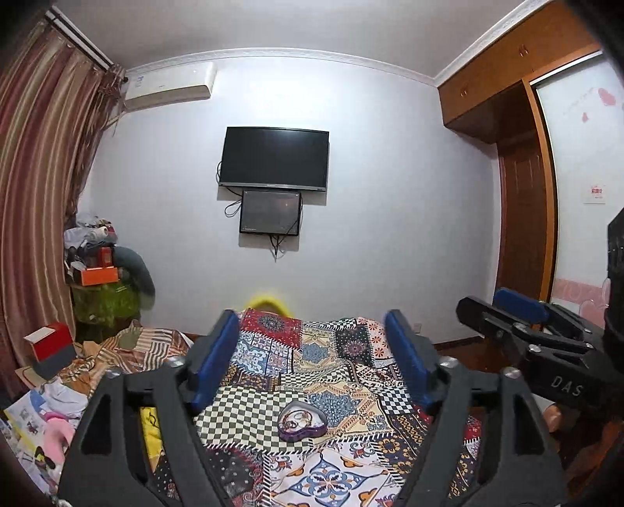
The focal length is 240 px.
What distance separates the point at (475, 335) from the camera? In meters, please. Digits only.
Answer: 1.93
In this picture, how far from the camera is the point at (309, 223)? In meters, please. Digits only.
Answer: 1.65
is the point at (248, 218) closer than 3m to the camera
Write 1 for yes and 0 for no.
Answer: 1
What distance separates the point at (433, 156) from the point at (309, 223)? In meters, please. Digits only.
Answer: 1.20
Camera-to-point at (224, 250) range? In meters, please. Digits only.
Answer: 1.59
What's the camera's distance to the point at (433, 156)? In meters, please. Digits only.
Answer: 1.72
